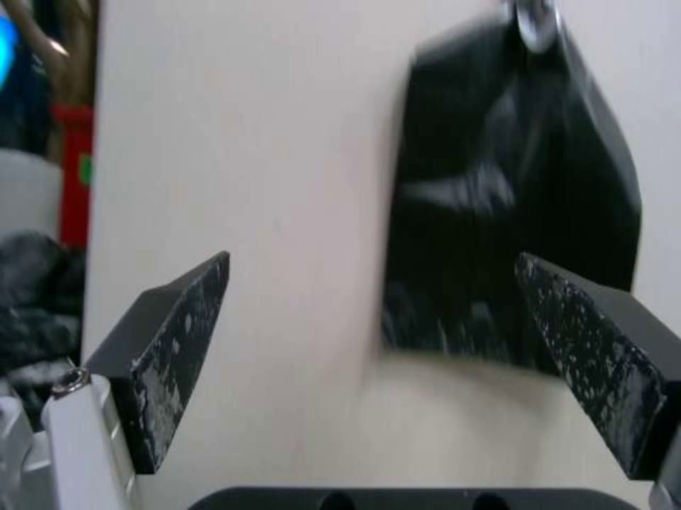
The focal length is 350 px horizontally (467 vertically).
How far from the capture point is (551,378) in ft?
1.615

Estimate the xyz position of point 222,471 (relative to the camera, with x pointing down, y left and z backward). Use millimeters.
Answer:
(250, 182, -527)

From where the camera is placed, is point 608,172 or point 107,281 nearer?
point 608,172

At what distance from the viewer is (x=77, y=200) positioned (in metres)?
0.654

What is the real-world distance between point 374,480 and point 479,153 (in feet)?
1.249

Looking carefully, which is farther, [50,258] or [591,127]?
[50,258]

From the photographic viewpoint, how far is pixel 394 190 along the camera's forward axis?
46.9cm

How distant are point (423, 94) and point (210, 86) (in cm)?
29.3

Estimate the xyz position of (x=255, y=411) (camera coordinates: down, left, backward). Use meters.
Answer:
(0.177, 0.129, -0.517)

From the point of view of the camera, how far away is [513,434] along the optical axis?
499 millimetres

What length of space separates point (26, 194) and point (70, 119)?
0.648 feet

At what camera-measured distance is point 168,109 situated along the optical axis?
491 millimetres

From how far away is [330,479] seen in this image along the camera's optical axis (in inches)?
20.38

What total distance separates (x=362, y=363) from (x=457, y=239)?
0.187 m

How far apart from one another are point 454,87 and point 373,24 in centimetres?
12.7

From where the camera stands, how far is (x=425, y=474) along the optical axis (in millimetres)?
511

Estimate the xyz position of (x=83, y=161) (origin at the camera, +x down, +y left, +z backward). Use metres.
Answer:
(-0.132, 0.487, -0.649)

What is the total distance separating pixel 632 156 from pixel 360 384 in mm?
437

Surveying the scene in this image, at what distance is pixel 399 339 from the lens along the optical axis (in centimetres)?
48.9

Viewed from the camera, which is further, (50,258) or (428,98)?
(50,258)

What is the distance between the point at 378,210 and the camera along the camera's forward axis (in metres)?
0.484
